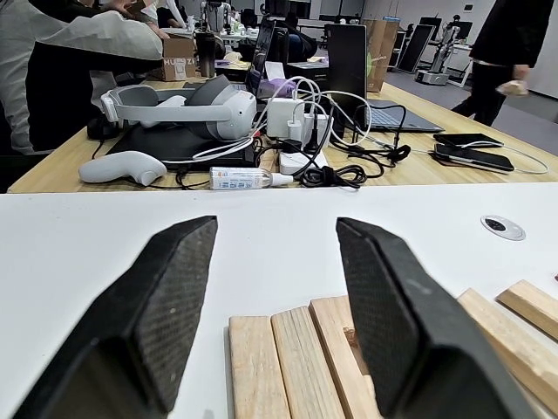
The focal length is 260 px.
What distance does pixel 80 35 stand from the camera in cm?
68.9

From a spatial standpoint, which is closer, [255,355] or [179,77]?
[255,355]

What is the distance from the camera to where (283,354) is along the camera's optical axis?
8.13 inches

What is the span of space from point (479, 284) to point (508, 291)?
0.105 ft

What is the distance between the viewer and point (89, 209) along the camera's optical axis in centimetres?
36.8

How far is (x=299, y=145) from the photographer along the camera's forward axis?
51.8cm

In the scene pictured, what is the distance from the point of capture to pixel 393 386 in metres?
0.06

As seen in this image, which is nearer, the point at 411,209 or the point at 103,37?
the point at 411,209

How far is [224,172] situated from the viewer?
41.4 centimetres

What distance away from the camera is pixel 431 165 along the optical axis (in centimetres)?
59.1

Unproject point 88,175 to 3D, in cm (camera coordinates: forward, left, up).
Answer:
(41.2, 29.3, 6.2)

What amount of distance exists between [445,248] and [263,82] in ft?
2.58

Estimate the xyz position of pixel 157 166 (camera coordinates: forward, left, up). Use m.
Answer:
(0.418, 0.189, 0.078)

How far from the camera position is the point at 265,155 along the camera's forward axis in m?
0.55

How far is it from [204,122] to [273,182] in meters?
0.17

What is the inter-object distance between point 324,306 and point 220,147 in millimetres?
371

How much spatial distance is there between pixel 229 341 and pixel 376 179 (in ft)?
1.36

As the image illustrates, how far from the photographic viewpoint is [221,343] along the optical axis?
0.23 metres

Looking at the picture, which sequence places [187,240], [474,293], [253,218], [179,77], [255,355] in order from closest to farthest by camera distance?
[187,240]
[255,355]
[474,293]
[253,218]
[179,77]

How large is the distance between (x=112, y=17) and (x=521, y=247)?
1.04m

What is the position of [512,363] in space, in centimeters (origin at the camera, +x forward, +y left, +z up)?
(22.2, -19.9, -12.5)

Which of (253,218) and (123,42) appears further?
(123,42)

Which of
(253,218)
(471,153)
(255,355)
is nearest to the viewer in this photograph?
(255,355)
